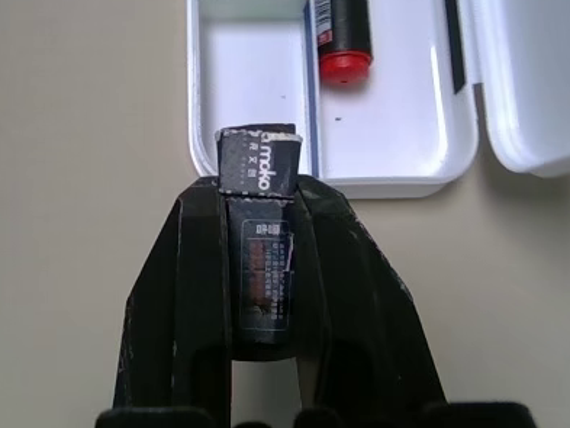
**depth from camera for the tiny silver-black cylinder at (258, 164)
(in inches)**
4.1 inches

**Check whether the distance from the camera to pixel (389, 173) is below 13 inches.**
Yep

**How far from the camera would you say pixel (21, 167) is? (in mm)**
171 millimetres

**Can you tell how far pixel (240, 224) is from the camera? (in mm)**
106 millimetres

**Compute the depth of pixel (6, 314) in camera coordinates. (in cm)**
16.5 centimetres

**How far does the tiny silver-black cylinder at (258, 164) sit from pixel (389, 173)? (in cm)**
8.4 centimetres

